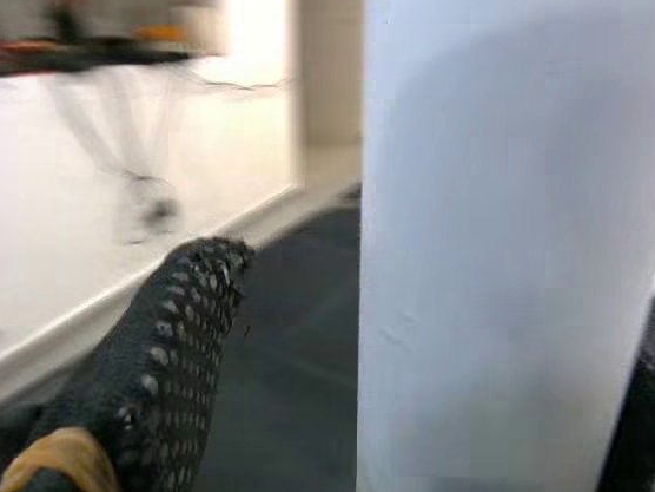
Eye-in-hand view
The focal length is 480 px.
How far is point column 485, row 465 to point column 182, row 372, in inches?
1.6 inches.
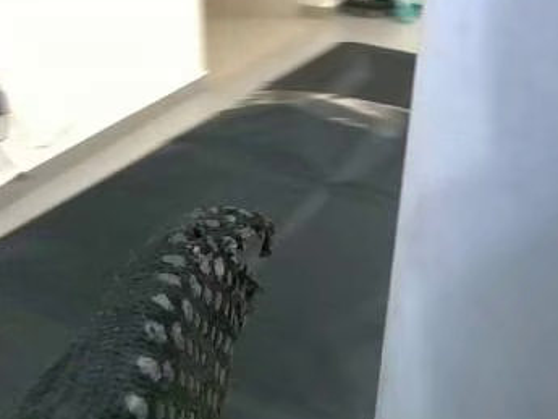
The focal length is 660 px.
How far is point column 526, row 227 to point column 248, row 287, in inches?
1.8 inches.
